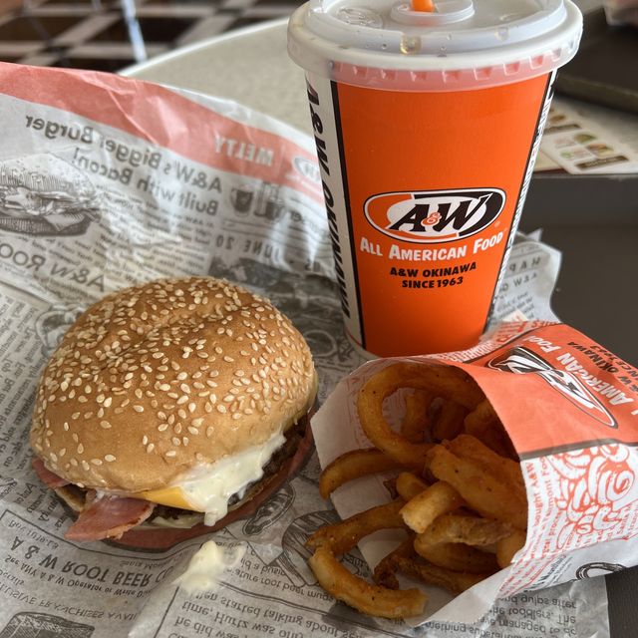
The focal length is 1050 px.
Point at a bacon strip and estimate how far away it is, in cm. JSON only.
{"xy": [109, 517], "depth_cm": 37.0}
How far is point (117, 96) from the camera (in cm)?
44.8
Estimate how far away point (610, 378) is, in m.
0.354
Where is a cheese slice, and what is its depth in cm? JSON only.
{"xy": [216, 481], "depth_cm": 37.2}
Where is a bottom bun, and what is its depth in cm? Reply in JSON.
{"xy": [236, 512], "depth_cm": 38.0}
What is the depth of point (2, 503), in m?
0.380
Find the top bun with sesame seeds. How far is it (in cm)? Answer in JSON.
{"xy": [171, 391], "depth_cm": 37.0}
